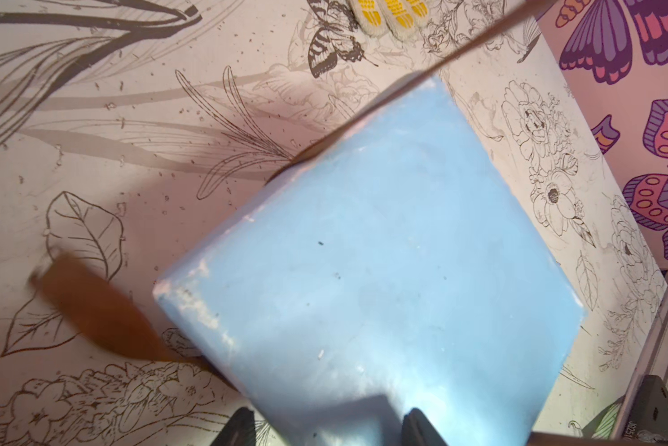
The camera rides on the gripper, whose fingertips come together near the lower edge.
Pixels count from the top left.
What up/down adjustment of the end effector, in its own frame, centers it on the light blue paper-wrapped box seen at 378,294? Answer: Up by 3.2 centimetres
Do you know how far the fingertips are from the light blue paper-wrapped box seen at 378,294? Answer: Approx. 4.1 centimetres
